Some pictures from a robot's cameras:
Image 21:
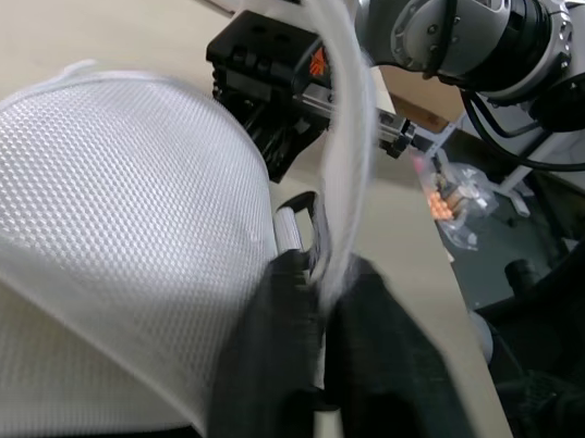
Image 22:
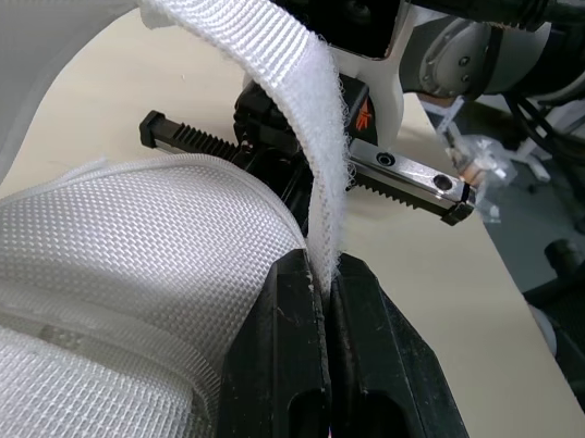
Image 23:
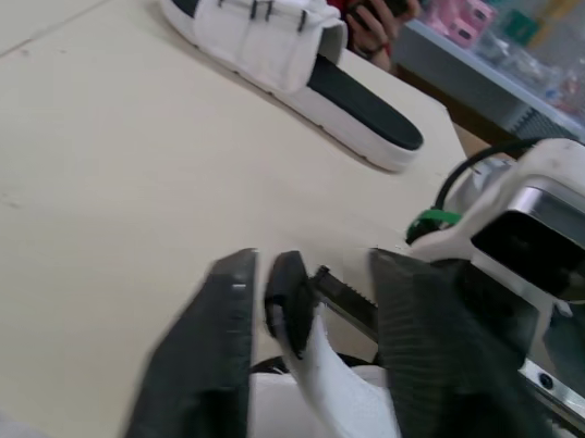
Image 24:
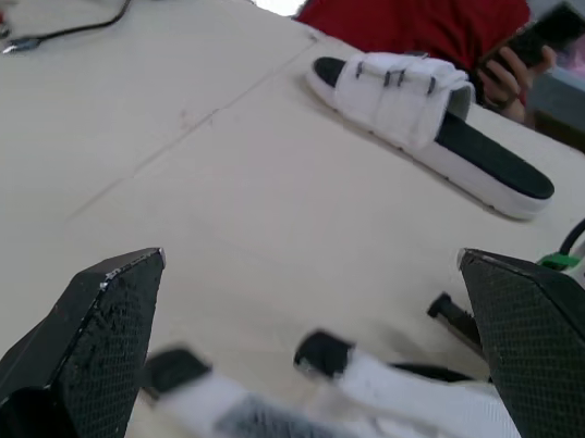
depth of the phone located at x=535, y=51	72 centimeters.
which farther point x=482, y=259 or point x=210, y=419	Point x=210, y=419.
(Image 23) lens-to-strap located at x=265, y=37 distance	34 centimeters.
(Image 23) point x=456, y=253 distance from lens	18 centimeters.
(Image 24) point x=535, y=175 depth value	40 centimeters.
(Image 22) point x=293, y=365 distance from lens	6 centimeters.
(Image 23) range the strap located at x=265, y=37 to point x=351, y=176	13 centimeters.
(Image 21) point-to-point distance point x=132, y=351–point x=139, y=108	7 centimeters.
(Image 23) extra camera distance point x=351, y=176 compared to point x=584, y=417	19 centimeters.
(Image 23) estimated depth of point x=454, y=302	7 centimeters.
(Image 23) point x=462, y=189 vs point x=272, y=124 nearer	Point x=462, y=189.
